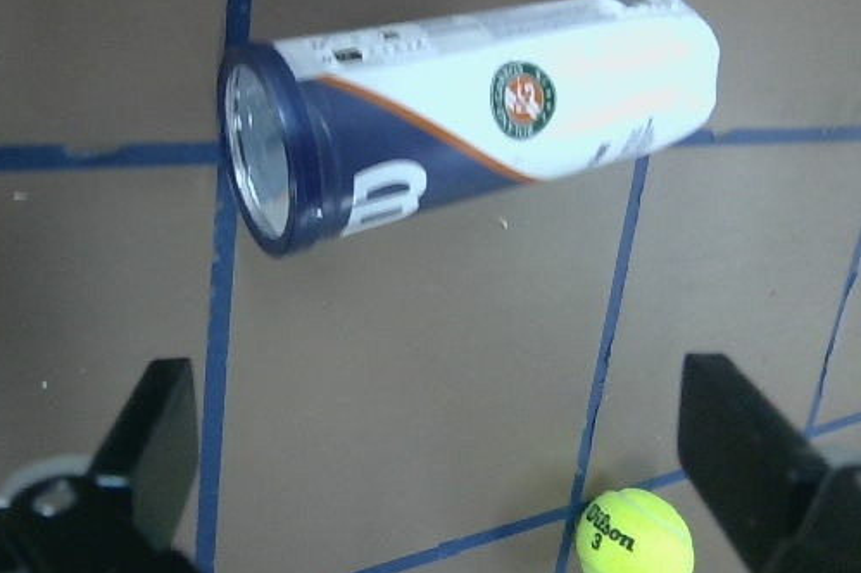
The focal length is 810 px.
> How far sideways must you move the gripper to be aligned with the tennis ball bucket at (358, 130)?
21 millimeters to the left
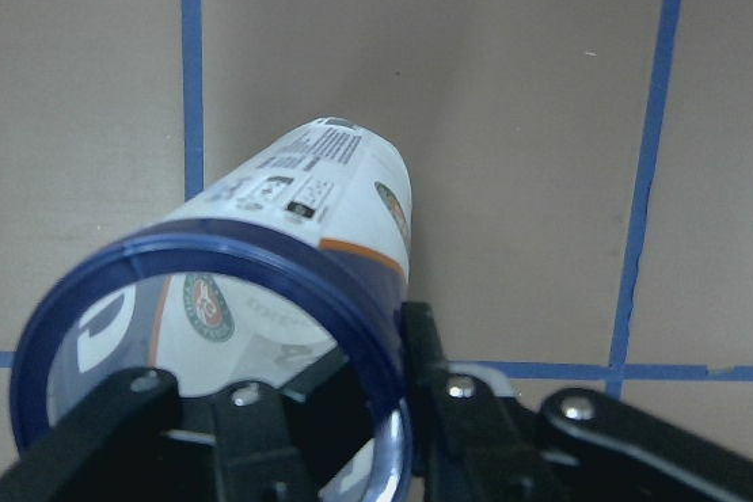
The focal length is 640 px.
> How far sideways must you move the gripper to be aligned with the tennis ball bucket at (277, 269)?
25 millimeters to the left
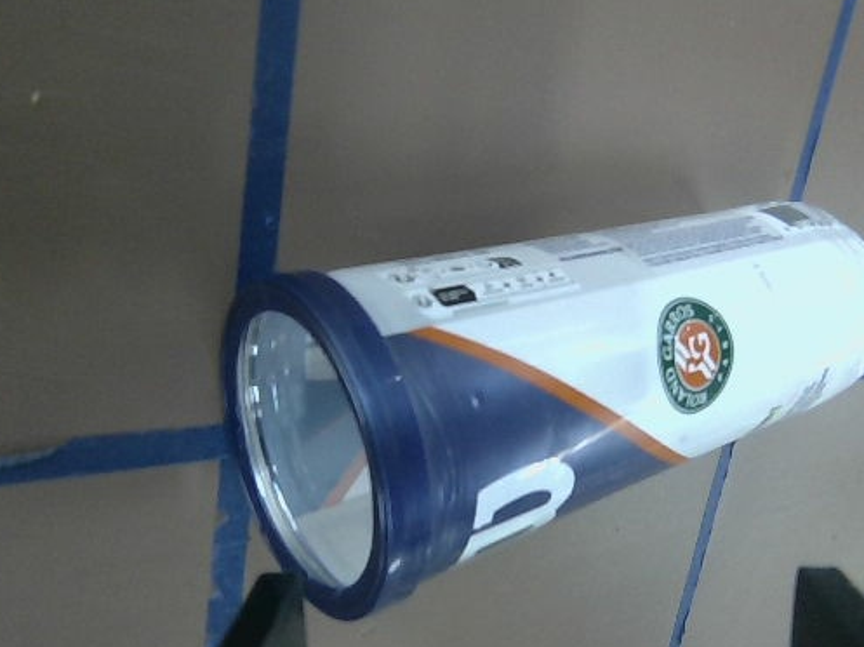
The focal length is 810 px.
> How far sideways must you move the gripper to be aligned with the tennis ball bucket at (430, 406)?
23 millimeters to the left
